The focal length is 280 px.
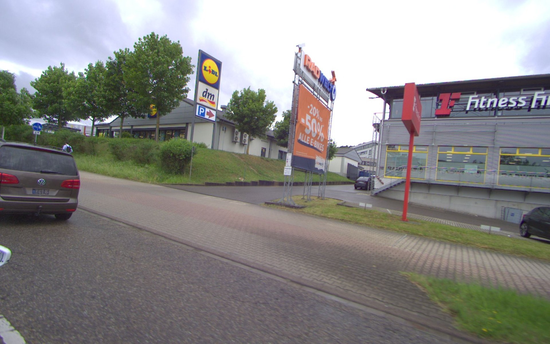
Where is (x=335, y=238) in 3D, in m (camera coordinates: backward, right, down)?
(-7.76, 1.62, 1.55)

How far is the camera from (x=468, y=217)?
19.3m

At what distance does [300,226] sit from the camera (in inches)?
355

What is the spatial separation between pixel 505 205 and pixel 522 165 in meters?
3.04

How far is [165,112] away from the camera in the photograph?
30463mm

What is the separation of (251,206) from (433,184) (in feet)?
59.4

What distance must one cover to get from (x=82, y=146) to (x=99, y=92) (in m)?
6.30

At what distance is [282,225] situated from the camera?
885 cm

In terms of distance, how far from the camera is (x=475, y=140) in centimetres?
2249

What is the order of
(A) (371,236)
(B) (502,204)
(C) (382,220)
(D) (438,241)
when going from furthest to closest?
(B) (502,204)
(C) (382,220)
(D) (438,241)
(A) (371,236)

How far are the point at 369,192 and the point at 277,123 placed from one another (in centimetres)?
1544

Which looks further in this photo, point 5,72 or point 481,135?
point 481,135

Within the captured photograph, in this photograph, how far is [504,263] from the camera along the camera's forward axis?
23.1 feet

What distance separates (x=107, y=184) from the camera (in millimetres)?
15073

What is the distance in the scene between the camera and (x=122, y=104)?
102 feet

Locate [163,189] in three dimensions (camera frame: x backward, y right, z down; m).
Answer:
(-15.71, -6.24, 0.52)

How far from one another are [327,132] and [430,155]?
11.9 metres

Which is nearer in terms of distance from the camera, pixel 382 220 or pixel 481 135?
pixel 382 220

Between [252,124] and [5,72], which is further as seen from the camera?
[252,124]

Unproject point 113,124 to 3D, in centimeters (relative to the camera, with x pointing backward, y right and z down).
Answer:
(-4565, -2639, -858)

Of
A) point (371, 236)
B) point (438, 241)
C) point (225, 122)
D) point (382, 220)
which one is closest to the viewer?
point (371, 236)

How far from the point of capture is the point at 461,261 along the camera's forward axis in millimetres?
6854

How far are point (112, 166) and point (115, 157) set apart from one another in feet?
4.18
